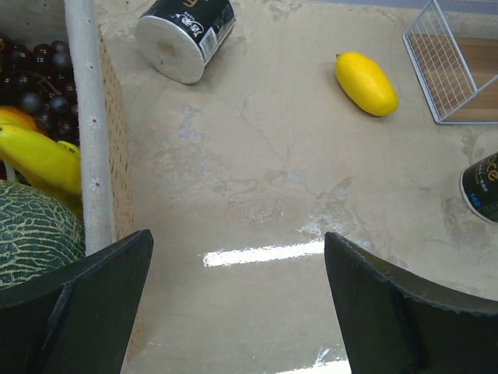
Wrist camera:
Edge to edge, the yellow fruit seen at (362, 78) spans 0.061 metres.
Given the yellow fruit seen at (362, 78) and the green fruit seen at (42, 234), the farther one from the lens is the yellow fruit.
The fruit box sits 0.308 metres from the camera.
